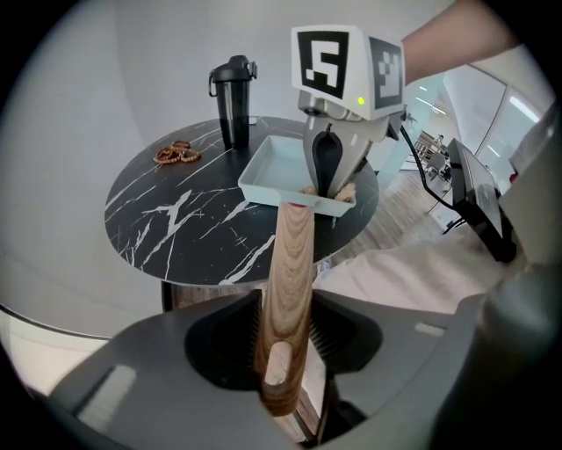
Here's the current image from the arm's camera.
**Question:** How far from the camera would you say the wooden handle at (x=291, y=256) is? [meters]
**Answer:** Somewhere near 0.100 m.

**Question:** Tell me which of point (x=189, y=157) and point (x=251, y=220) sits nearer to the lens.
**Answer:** Point (x=251, y=220) is closer to the camera.

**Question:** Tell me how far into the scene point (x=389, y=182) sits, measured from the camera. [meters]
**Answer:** About 1.657 m from the camera.

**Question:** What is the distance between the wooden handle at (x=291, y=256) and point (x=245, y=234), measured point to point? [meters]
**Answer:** Around 0.083 m, point to point.

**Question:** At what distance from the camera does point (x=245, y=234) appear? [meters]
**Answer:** Roughly 0.163 m from the viewpoint.

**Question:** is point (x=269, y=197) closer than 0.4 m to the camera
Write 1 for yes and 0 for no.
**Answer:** 1

